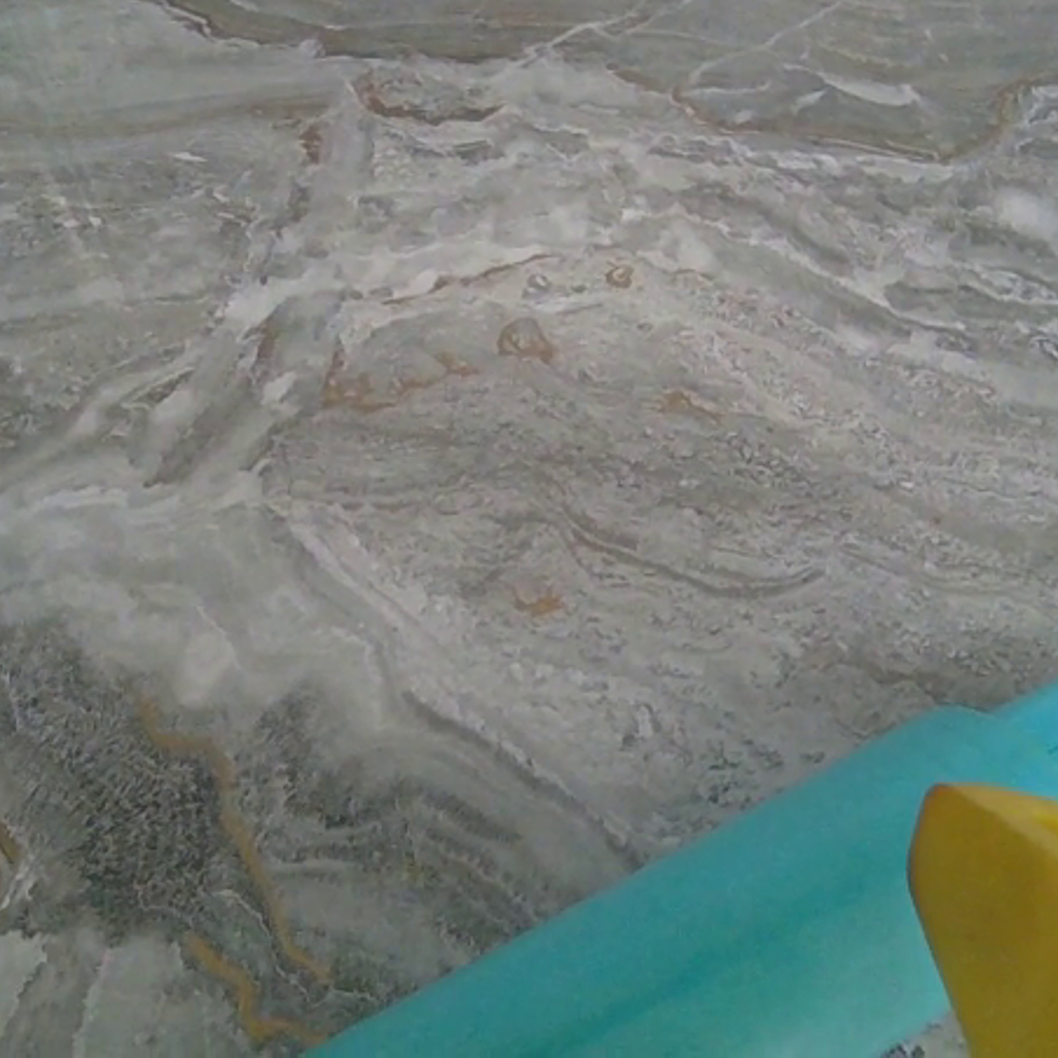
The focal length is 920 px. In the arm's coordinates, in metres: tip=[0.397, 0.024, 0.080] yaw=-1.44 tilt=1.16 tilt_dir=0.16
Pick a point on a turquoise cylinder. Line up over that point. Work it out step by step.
Turquoise cylinder: at (771, 918)
Going straight down, the gripper lands at: (458, 940)
Offset right in the image ≈ 0.038 m
Offset up in the image ≈ 0.000 m
Image right, in the arm's axes = (cos(yaw), sin(yaw)) = (cos(-1.44), sin(-1.44)) = (0.130, -0.991)
Image up, in the arm's axes = (-sin(yaw), cos(yaw)) = (0.991, 0.130)
Move = offset right × image right + offset up × image up = 0.038 × (0.130, -0.991) + 0.000 × (0.991, 0.130) = (0.005, -0.038) m
New position = tip + move = (0.397, 0.024) + (0.005, -0.038) = (0.402, -0.014) m
Distance to move = √(0.005² + (-0.038)²) = 0.038 m
Lined up to begin with (within 0.02 m)? 0.038 ≥ 0.02, so no
